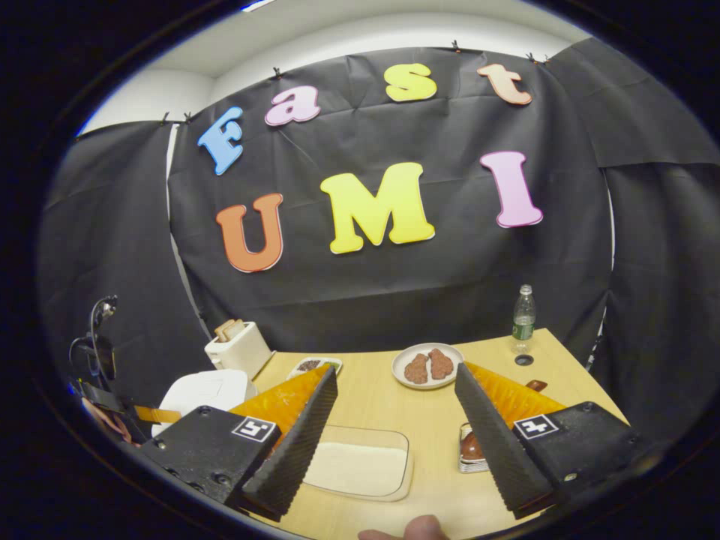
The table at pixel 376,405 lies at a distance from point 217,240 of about 35.8 in.
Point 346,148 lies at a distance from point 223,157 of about 21.5 in.
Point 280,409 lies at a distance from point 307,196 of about 32.7 in.
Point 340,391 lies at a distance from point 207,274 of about 30.0 in.
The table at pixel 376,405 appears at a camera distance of 19.7 in.
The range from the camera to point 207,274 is 35.0 in.
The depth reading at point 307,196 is 32.2 in.
